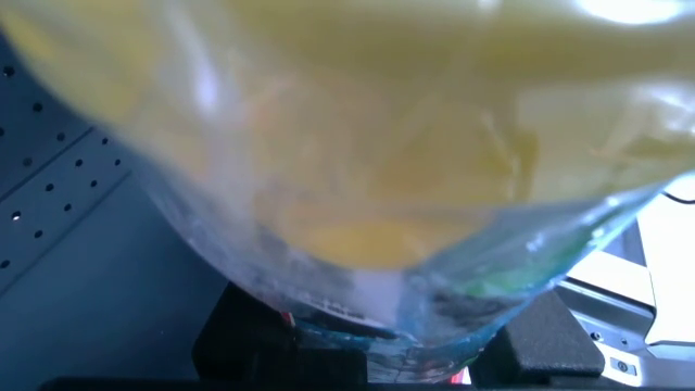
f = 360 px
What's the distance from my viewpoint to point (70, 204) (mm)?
I'd say 255 mm.
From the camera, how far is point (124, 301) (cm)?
That's 26.1 cm.
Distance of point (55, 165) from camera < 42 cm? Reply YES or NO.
YES
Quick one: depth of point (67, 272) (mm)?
The camera is 253 mm from point (67, 272).
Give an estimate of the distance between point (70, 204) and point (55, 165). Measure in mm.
Around 34 mm, point to point.
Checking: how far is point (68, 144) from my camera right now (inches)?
Estimated at 9.4 in.
